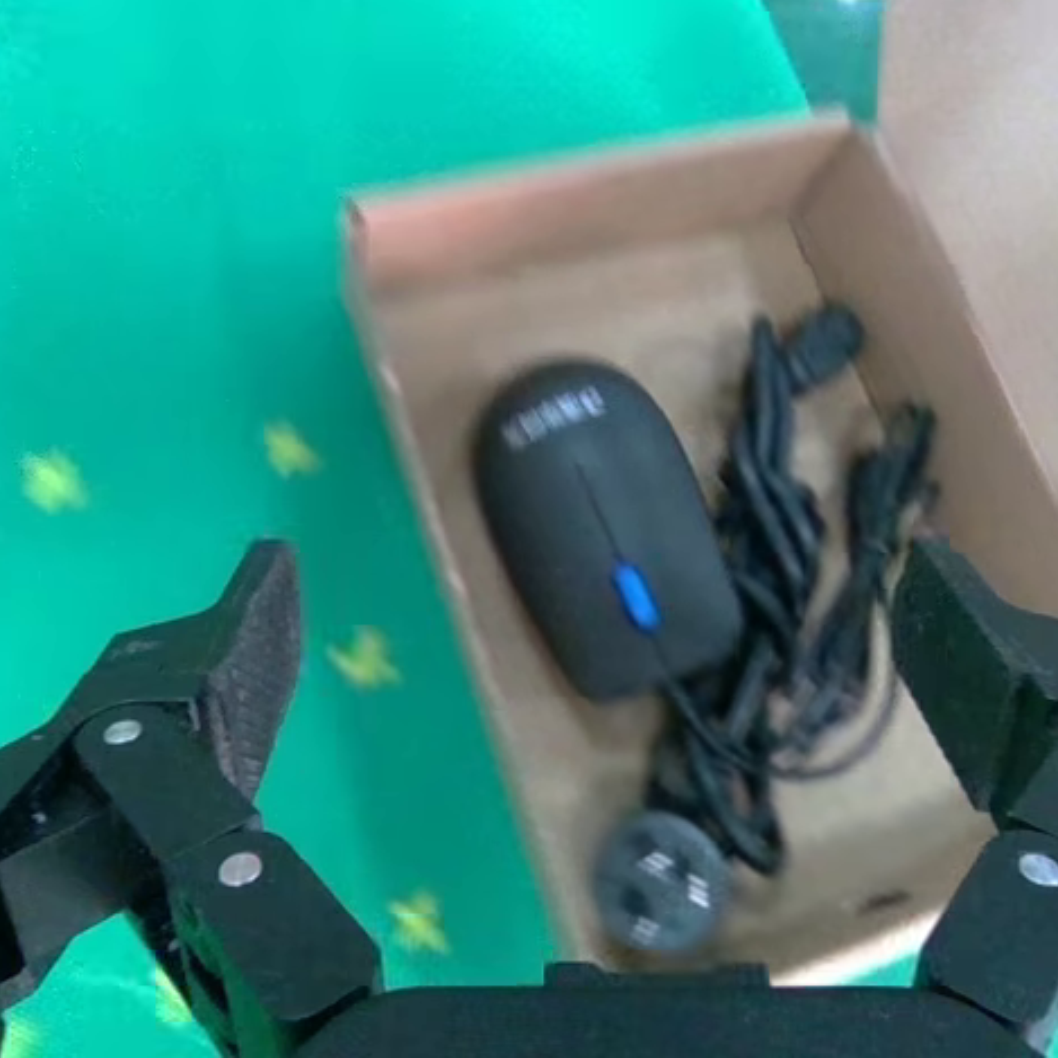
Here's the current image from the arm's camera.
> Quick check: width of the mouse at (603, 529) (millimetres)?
about 66 mm
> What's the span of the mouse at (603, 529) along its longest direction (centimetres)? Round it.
about 11 cm
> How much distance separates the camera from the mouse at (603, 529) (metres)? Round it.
about 0.30 m
